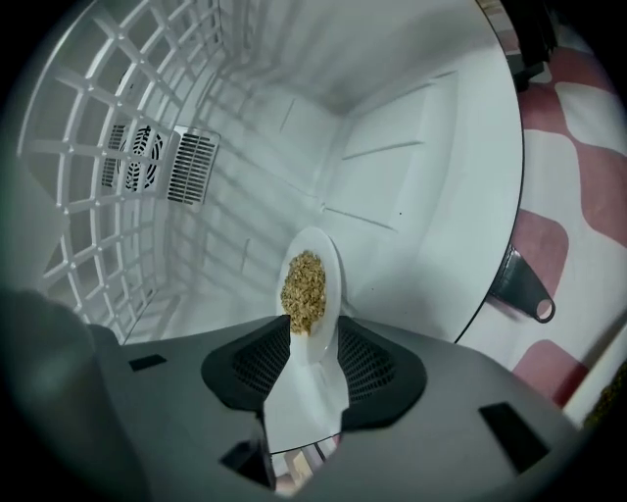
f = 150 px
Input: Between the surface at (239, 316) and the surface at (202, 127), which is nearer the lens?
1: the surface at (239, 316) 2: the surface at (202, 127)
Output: 2: the surface at (202, 127)
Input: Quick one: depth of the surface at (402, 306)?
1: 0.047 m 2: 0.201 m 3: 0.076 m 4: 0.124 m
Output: 3: 0.076 m
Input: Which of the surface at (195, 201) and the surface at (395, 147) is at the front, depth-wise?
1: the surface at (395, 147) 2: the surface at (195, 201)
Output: 1: the surface at (395, 147)
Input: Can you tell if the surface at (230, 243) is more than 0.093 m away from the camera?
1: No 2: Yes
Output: 2: Yes
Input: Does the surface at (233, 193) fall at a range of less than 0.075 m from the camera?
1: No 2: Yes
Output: 1: No
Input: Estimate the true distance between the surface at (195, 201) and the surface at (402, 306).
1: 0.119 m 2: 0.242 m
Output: 2: 0.242 m
